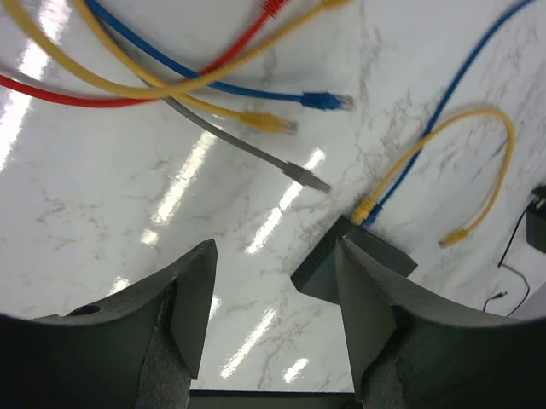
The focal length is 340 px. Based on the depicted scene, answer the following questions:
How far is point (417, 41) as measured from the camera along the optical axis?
30.6 cm

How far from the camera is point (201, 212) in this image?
0.310 m

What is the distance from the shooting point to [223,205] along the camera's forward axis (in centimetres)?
31.5

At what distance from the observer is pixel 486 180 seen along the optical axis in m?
0.464

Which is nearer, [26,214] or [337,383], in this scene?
[26,214]

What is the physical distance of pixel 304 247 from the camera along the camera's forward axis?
0.387m

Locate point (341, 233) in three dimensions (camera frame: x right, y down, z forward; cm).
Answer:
(7.1, 3.1, 37.2)

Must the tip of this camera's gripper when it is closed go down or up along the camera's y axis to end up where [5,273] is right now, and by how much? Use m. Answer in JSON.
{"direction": "down", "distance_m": 0.036}

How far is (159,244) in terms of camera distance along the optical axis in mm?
310

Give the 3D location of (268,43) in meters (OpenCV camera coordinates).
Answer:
(-0.007, -0.122, 0.250)

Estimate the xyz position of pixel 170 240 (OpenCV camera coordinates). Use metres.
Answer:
(-0.101, 0.033, 0.312)

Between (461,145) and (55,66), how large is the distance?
0.413 meters

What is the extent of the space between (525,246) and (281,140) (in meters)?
0.583

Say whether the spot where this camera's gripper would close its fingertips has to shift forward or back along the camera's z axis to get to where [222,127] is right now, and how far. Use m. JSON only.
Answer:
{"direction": "forward", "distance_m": 0.127}

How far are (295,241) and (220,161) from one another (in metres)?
0.136

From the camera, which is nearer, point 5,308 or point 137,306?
point 137,306

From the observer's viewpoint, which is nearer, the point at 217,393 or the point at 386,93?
the point at 386,93

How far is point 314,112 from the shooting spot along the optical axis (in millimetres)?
302

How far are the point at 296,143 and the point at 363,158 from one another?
85 millimetres

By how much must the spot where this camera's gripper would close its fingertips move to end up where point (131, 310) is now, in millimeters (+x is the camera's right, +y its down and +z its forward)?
(-31, 5, -75)

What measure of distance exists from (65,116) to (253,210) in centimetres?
17.5

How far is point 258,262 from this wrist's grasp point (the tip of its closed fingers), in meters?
0.227

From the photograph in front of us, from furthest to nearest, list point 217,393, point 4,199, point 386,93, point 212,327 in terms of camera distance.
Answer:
point 217,393
point 212,327
point 386,93
point 4,199

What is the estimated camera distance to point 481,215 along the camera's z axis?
502 millimetres

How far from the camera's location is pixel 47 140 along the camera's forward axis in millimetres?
231

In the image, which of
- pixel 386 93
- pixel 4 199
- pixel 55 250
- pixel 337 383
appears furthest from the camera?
pixel 337 383

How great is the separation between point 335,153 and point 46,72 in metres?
0.243
